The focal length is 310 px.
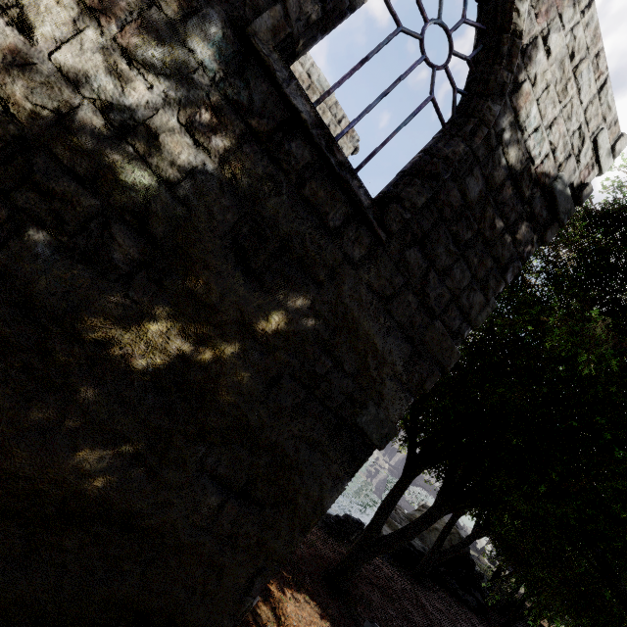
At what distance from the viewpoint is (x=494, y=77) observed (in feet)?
11.9

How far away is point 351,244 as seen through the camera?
321 centimetres

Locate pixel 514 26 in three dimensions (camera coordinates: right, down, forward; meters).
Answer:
(2.29, -3.26, 3.57)

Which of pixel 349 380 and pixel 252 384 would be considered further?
pixel 349 380

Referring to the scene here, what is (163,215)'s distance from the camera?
2.43 meters

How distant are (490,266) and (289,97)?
322 centimetres

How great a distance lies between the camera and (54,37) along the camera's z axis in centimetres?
200

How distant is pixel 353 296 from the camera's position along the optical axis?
10.9 ft

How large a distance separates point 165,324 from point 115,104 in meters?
1.61

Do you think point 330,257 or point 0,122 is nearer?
point 0,122

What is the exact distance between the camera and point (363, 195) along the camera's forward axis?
3152mm

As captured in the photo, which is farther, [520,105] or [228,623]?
[520,105]

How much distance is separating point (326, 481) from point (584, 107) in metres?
6.11

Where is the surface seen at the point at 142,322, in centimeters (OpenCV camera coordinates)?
(-137, 7, 251)

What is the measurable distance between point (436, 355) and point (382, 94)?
302cm

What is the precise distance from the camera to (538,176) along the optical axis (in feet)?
14.0

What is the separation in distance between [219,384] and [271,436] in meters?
0.82

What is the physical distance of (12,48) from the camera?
193 centimetres

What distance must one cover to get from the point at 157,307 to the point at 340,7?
10.2 feet

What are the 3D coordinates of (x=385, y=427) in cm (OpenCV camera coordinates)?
(88, 140, 385)

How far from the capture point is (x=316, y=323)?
126 inches

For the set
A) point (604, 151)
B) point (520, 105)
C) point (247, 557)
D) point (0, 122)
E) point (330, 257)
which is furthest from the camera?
point (604, 151)

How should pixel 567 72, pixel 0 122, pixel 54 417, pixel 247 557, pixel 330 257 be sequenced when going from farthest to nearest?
pixel 567 72 → pixel 247 557 → pixel 330 257 → pixel 54 417 → pixel 0 122
